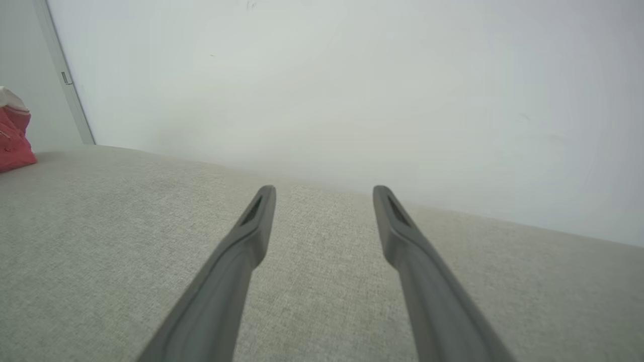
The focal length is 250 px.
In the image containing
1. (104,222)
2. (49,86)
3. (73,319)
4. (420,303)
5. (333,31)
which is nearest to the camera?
(420,303)

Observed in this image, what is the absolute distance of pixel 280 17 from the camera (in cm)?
44.4

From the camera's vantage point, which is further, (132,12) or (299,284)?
(132,12)

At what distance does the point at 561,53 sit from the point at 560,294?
352mm

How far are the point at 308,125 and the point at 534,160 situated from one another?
0.407 meters

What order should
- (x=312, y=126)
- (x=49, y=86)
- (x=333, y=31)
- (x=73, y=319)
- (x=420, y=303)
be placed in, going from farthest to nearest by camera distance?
1. (x=49, y=86)
2. (x=312, y=126)
3. (x=333, y=31)
4. (x=73, y=319)
5. (x=420, y=303)

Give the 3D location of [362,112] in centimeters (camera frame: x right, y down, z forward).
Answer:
(7.9, -12.6, 46.3)

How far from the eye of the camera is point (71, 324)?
0.466ft

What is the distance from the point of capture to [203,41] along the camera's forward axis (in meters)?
0.517

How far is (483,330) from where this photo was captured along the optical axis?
54 mm

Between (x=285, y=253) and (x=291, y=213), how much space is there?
64 mm

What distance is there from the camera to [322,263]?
0.197 meters

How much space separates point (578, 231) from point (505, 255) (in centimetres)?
35.6

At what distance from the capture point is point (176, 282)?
17.4cm

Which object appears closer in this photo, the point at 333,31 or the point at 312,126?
the point at 333,31

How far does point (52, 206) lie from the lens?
25.4cm

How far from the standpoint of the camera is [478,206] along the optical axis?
46.0 centimetres

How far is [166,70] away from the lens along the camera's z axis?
0.578 m

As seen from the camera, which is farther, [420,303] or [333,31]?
[333,31]

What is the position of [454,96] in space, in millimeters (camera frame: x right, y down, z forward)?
(222, -137, 403)

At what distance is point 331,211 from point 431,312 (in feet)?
0.694

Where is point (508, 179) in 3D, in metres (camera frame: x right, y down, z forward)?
(0.332, 0.000, 0.424)

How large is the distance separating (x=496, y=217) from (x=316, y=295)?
44.3cm
